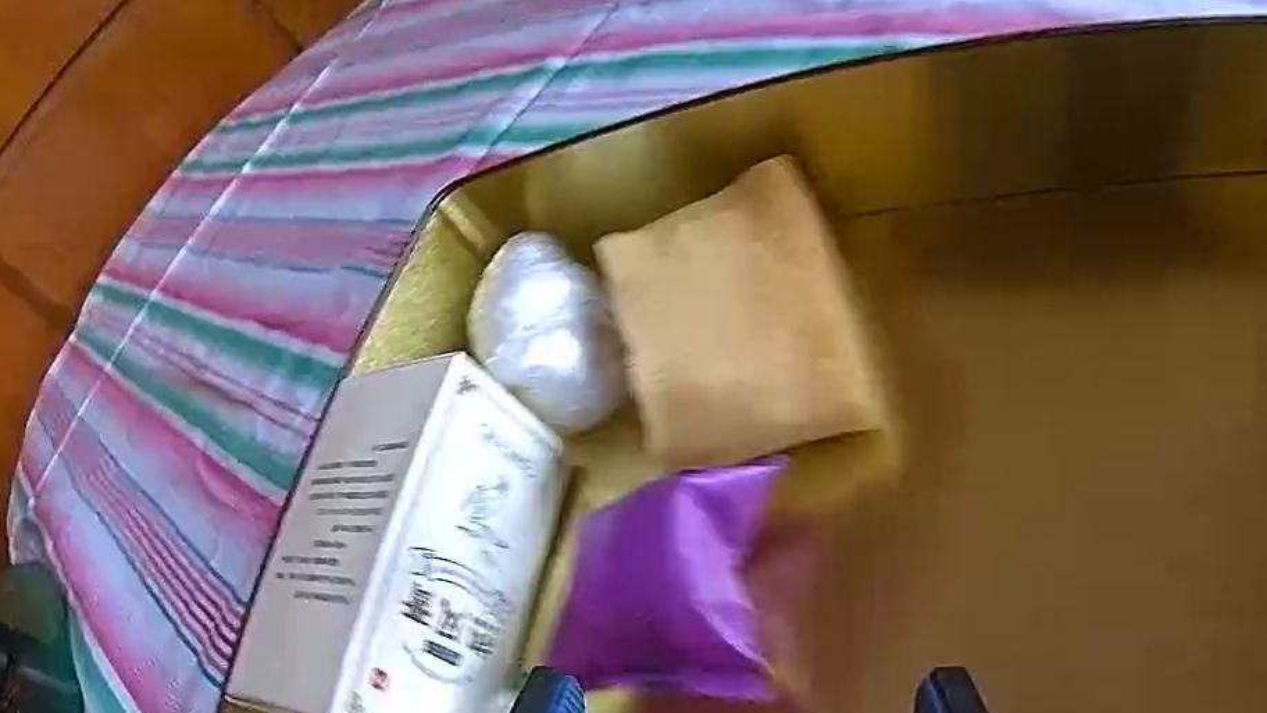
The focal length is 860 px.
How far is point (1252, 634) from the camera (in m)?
0.146
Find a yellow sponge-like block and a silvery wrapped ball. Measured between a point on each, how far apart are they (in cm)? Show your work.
Yellow sponge-like block: at (746, 309), depth ≈ 20.5 cm
Silvery wrapped ball: at (542, 331), depth ≈ 22.4 cm
Difference in the image plane ≈ 5.5 cm
Depth difference = 22.4 - 20.5 = 1.9 cm
Total distance = sqrt(difference in the image plane^2 + depth difference^2) = sqrt(5.5^2 + 1.9^2) = 5.8 cm
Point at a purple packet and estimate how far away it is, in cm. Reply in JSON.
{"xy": [677, 577], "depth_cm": 16.9}
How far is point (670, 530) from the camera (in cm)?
17.5
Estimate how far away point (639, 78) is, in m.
0.338
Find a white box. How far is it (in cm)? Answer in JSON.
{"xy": [413, 562], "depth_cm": 18.5}
